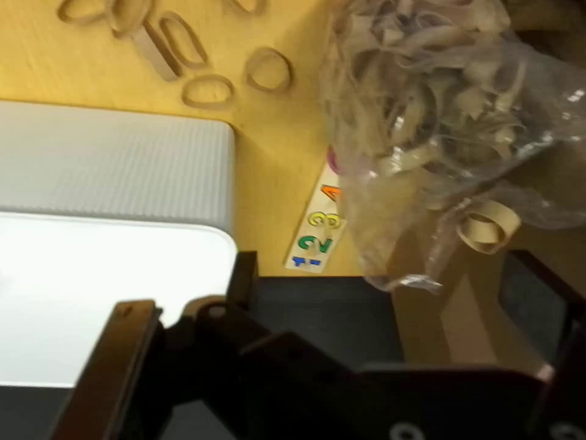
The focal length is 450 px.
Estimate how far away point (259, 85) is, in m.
0.42
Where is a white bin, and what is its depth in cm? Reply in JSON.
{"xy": [73, 197], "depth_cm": 34.5}
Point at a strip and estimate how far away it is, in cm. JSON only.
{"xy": [171, 19], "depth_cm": 38.0}
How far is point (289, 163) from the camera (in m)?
0.49
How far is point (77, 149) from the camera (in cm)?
38.8
